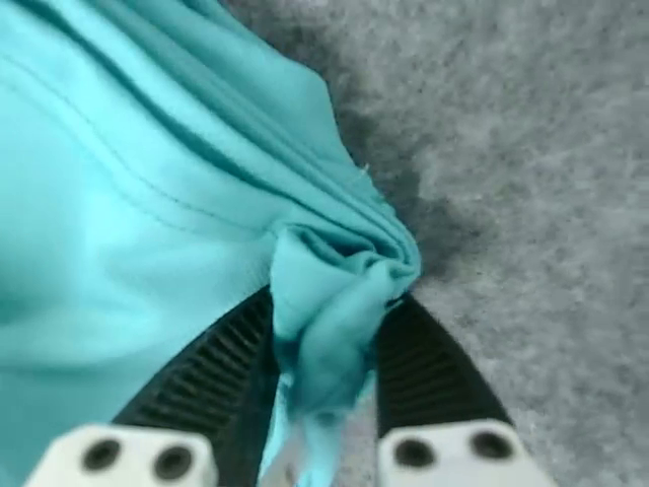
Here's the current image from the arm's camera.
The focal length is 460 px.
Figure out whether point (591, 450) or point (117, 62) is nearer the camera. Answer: point (117, 62)
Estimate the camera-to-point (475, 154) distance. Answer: 10.0 centimeters
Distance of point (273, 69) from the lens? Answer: 10.5 centimeters
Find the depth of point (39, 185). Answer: 12.1 centimeters
